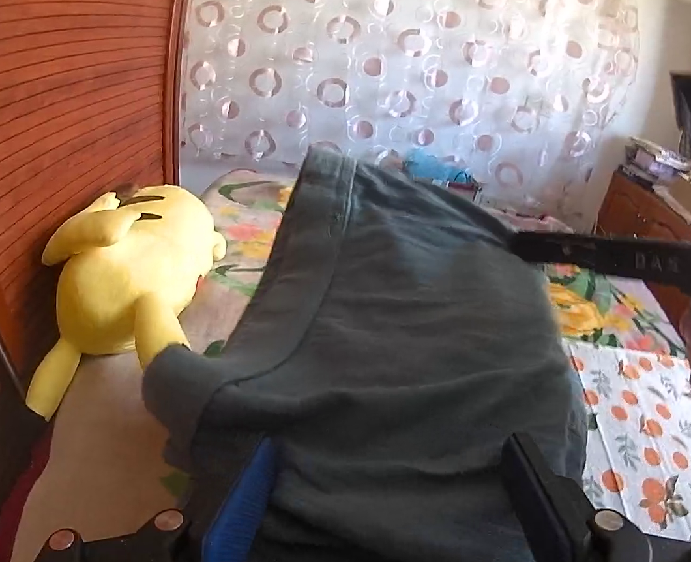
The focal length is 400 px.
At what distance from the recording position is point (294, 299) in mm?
176

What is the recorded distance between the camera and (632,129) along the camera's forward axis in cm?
171.2

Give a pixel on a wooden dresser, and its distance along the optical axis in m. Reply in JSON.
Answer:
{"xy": [653, 217], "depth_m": 1.546}

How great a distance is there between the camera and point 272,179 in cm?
123.5

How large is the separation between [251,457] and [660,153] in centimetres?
228.6

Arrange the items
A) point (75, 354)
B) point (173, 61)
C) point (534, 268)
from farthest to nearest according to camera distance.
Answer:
point (173, 61) > point (75, 354) > point (534, 268)

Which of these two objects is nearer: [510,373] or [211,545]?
[211,545]

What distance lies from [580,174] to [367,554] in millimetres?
2271

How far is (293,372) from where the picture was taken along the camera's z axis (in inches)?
5.37

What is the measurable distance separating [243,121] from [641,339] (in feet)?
6.18

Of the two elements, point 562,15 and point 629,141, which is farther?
point 629,141

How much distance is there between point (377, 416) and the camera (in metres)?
0.12

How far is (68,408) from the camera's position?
1.455 ft

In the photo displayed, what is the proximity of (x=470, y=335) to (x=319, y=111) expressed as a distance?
1.89 m

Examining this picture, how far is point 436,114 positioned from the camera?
5.992 feet

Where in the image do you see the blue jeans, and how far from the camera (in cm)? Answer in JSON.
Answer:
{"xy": [399, 360], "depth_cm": 14.0}

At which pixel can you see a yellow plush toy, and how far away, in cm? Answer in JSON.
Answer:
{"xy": [125, 275], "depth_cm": 48.0}

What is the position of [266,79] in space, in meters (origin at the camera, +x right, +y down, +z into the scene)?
(-0.392, -0.971, 1.743)

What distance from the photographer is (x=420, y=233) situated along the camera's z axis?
20.6 centimetres

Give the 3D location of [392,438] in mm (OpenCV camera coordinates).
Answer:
(14, 48, 116)

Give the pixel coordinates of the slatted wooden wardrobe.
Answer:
[40, 99]
